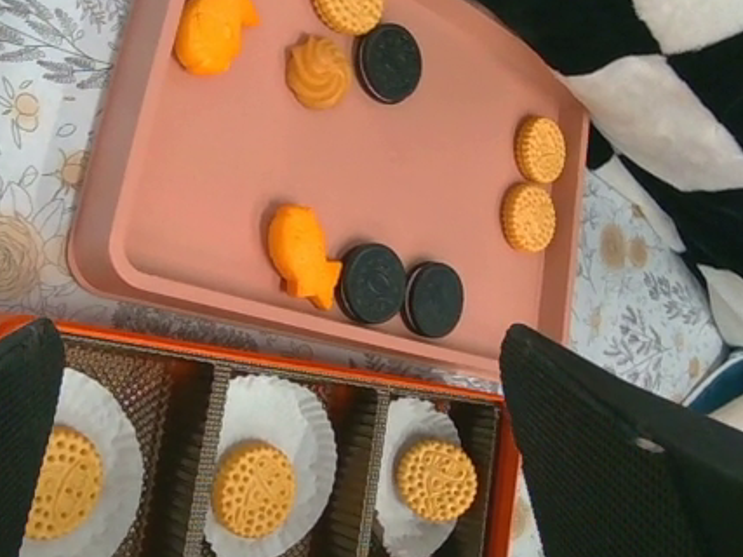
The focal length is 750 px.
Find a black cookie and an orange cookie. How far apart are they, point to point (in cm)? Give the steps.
Black cookie: pixel (385, 53), depth ≈ 44.0 cm
Orange cookie: pixel (528, 213), depth ≈ 51.5 cm
Offset in the image plane ≈ 14.1 cm
Depth offset = 51.5 - 44.0 = 7.5 cm
Total distance = sqrt(offset in the image plane^2 + depth offset^2) = sqrt(14.1^2 + 7.5^2) = 16.0 cm
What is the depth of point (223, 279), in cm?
38.5
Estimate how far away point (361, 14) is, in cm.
43.1
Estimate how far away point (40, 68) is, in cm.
35.0
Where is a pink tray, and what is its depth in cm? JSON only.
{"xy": [211, 152], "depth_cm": 38.4}
